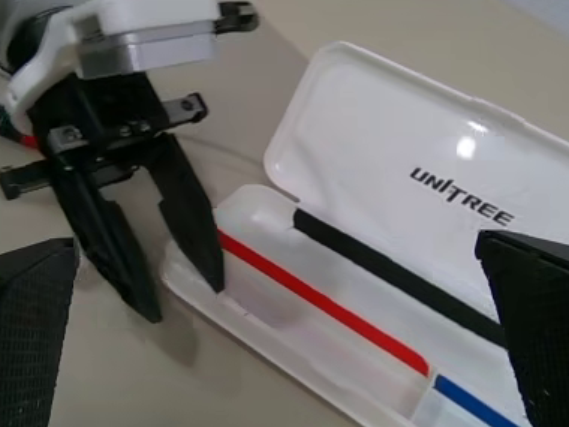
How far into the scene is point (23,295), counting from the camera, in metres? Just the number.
0.08
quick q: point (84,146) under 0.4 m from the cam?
yes
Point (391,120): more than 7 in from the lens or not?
yes
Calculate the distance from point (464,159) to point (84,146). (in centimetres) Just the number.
18
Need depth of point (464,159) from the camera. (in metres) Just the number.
0.29
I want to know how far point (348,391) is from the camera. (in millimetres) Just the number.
248
